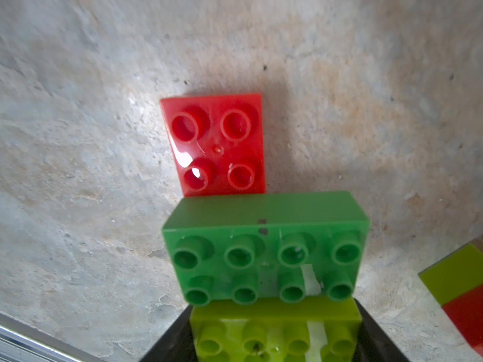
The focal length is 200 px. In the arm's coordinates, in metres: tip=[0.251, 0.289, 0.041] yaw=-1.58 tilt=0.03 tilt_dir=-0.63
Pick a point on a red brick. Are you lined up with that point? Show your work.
Red brick: pixel (215, 144)
Spot straight below the gripper: (272, 306)
Offset right in the picture: about -0.021 m
Offset up in the picture: about 0.070 m
Picture right, in the arm's axes = (cos(yaw), sin(yaw)) = (cos(-1.58), sin(-1.58)) = (-0.009, -1.000)
Picture up, in the arm's axes = (-sin(yaw), cos(yaw)) = (1.000, -0.009)
Move = offset right * picture right + offset up * picture up = -0.021 * (-0.009, -1.000) + 0.070 * (1.000, -0.009) = (0.070, 0.020) m
Goal = tip + move = (0.251, 0.289) + (0.070, 0.020) = (0.321, 0.309) m
Length of the move = sqrt(0.070^2 + 0.020^2) = 0.073 m
Lined up (within 0.02 m)? 0.073 >= 0.02, so no
